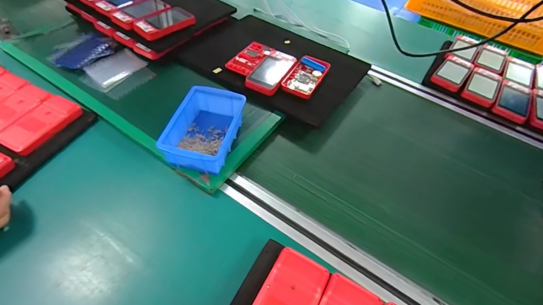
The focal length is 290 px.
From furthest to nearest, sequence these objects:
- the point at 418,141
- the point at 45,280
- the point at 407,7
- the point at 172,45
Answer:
the point at 407,7
the point at 172,45
the point at 418,141
the point at 45,280

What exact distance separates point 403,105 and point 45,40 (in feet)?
2.606

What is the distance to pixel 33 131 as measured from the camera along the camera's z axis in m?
0.482

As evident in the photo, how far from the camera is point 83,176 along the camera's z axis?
490mm

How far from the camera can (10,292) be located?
1.344 feet

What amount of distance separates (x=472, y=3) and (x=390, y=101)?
3.821 feet

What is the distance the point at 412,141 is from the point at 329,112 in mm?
167

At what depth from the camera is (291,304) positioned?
0.316 meters

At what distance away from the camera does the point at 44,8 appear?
2.701 ft

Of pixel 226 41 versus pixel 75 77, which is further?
pixel 226 41

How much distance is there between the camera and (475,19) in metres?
1.396

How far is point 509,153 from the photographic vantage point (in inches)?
19.32

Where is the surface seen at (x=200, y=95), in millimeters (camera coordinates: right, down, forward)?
(-125, -100, 508)

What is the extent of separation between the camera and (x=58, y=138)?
496 millimetres

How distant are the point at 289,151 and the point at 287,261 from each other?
0.232m

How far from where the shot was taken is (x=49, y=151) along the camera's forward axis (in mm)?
482

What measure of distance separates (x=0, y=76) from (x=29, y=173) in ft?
0.783

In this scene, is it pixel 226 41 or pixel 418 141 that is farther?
pixel 226 41

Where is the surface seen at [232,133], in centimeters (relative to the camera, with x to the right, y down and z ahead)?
(-6.1, -3.0, 45.0)

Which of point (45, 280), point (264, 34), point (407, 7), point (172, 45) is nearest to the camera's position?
point (45, 280)

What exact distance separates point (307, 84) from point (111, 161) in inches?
15.59

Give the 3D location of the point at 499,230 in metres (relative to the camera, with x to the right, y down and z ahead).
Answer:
(0.340, 0.117, 0.432)

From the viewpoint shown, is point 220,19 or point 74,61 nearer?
point 74,61
